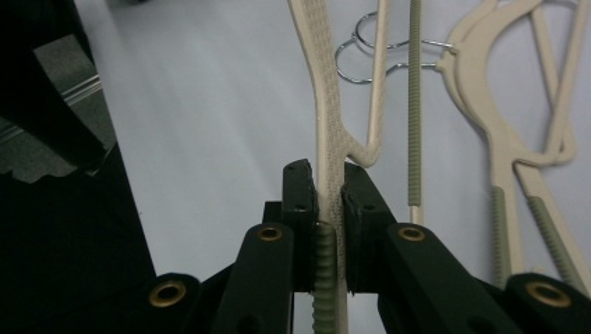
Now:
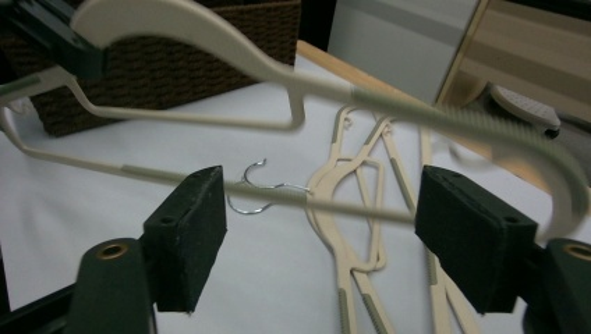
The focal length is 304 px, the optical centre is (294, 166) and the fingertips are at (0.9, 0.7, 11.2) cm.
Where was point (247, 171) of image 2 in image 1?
[359, 25]
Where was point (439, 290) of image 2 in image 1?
out of view
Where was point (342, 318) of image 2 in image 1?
[497, 226]
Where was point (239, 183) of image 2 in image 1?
[348, 42]
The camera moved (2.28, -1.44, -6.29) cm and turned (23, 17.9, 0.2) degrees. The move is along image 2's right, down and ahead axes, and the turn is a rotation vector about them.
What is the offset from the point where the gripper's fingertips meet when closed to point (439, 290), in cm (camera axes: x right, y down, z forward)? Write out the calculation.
Match in image 1: out of view, so can't triangulate
Depth: about 25.6 cm
Right of the camera = (x - centre x) * depth / focal length = (439 - 294) * 25.6 / 304 = 12.2 cm
Down from the camera = (y - centre y) * depth / focal length = (290 - 166) * 25.6 / 304 = 10.4 cm
From the fingertips = (right, down, depth) - fingertips = (12.2, 10.4, 25.6) - (0.9, 0.7, 11.2) = (11.3, 9.7, 14.4) cm
Would the fingertips close on that exact spot? no
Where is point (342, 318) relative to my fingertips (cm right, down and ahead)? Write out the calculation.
Match in image 1: (497, 226)
Lens distortion: small
Corrected for the turn = (497, 226) rotated by (-23, -17.9, -0.2) degrees = (401, 350)
Shift in x = 401 - 342 = 59 px
Pixels from centre = 401 - 294 = 107 px
Depth = (focal length * move right - pixels from centre * move ahead) / shift = (304 * 2.28 - 107 * (-6.29)) / 59 = (693.12 - (-673.03)) / 59 = 1366.15 / 59 = 23.2 cm
Right of the camera = (x - centre x) * depth / focal length = (342 - 294) * 23.2 / 304 = 3.7 cm
Down from the camera = (y - centre y) * depth / focal length = (318 - 166) * 23.2 / 304 = 11.6 cm
From the fingertips = (right, down, depth) - fingertips = (3.7, 11.6, 23.2) - (0.9, 0.7, 11.2) = (2.8, 10.9, 12.0) cm
Would the fingertips close on that exact spot? no
